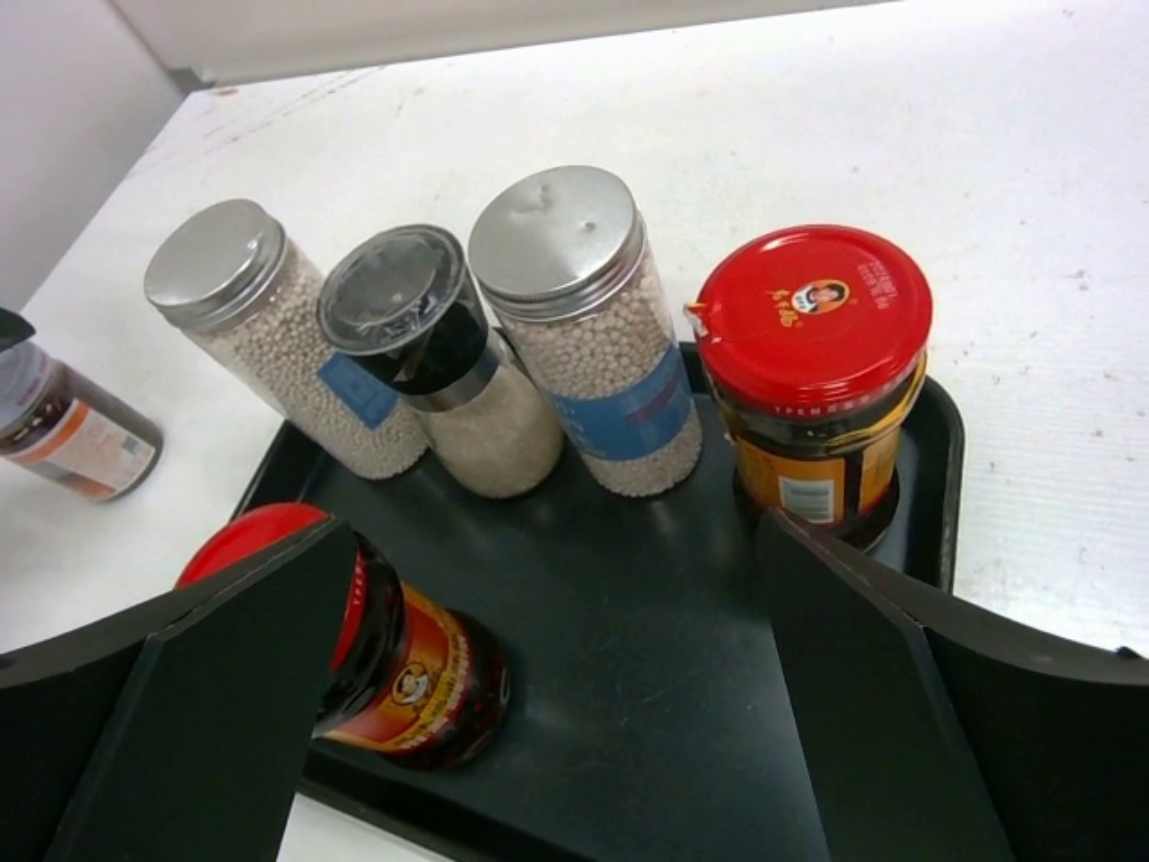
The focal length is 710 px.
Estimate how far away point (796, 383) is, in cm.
19.1
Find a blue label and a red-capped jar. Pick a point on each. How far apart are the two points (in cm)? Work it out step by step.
Blue label: at (623, 426), depth ≈ 28.0 cm
Red-capped jar: at (812, 318), depth ≈ 19.8 cm
Gap across the image ≈ 5.6 cm
Depth gap = 28.0 - 19.8 = 8.2 cm
Total distance = sqrt(gap across the image^2 + depth gap^2) = sqrt(5.6^2 + 8.2^2) = 9.9 cm
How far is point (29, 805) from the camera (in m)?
0.063
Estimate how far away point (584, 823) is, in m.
0.272
